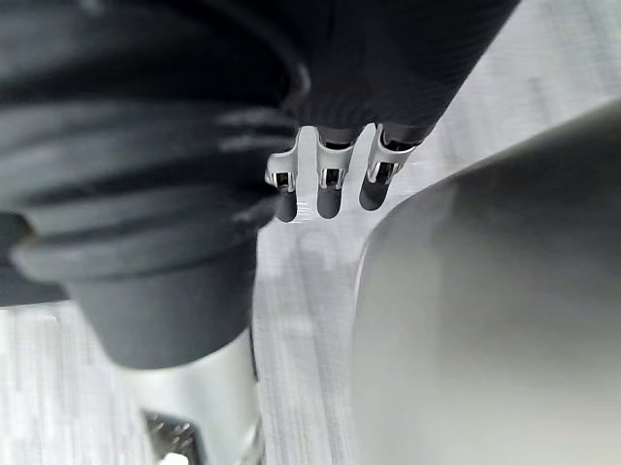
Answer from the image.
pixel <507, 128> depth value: 50.9 centimetres.
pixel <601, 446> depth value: 10.8 centimetres.
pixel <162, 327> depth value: 6.2 centimetres.
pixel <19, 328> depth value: 77.8 centimetres.
